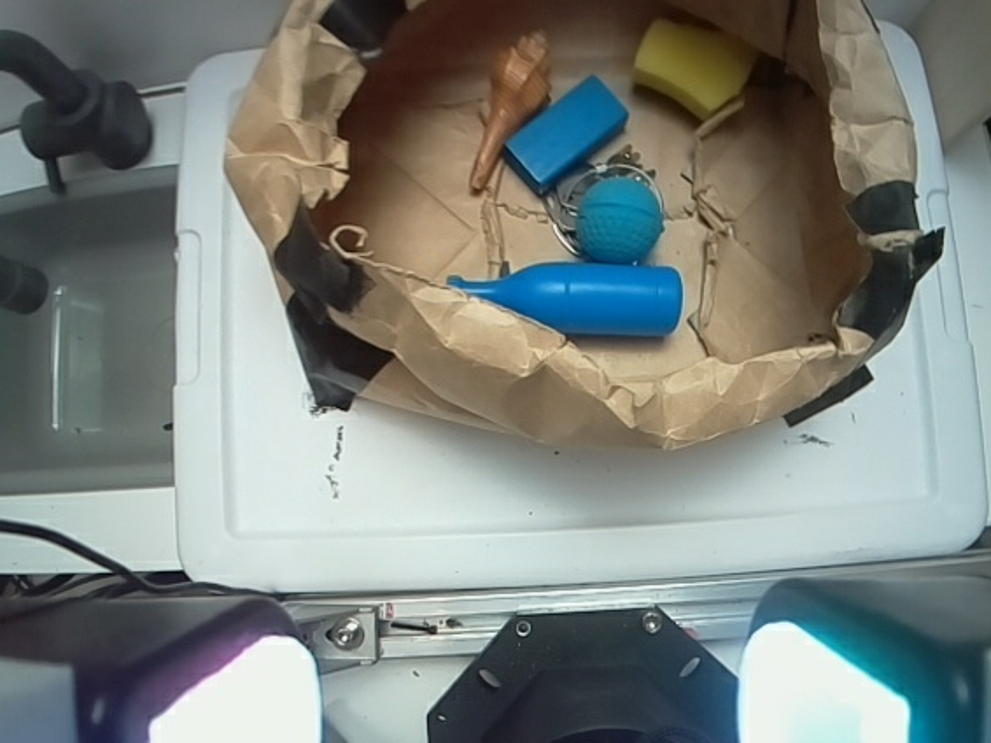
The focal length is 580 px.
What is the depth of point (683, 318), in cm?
29.4
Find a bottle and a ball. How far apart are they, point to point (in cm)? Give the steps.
Bottle: at (583, 298), depth ≈ 26.9 cm
Ball: at (618, 211), depth ≈ 26.3 cm
Gap across the image ≈ 4.2 cm
Depth gap = 26.9 − 26.3 = 0.6 cm
Straight-line distance = √(gap across the image² + depth gap²) = √(4.2² + 0.6²) = 4.2 cm
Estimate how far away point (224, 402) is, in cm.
28.9
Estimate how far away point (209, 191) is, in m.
0.299
